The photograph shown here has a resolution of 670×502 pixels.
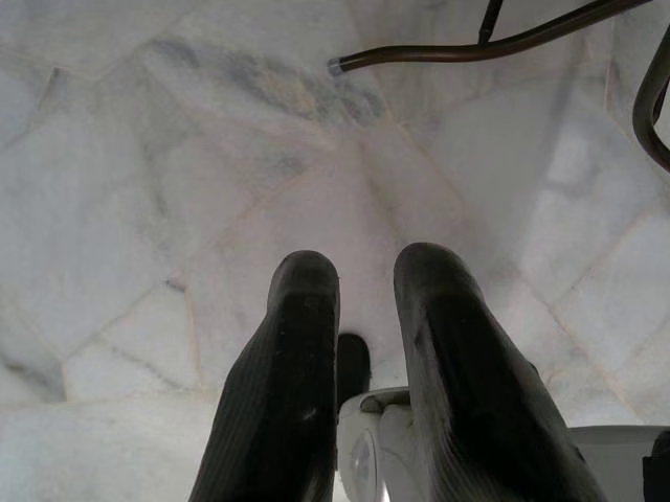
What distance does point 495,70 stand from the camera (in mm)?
683

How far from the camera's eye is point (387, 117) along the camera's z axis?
668 mm

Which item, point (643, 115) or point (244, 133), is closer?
point (643, 115)

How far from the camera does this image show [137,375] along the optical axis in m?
0.62

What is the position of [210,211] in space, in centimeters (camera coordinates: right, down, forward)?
(-19.3, -5.5, 64.5)

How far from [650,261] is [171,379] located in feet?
2.52

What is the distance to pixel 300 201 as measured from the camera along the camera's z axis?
65.1 centimetres

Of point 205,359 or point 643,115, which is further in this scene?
point 205,359

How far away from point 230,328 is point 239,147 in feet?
0.90

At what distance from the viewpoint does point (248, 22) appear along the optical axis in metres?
0.67

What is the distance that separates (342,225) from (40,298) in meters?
0.46

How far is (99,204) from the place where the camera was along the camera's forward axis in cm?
64.0

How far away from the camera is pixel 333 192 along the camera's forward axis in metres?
0.65

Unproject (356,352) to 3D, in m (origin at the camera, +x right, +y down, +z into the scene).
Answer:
(0.027, 0.154, 0.627)

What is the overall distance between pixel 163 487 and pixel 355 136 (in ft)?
1.95

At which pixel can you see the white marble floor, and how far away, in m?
[157, 210], 0.642 m

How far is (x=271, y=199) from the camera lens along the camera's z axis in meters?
0.65
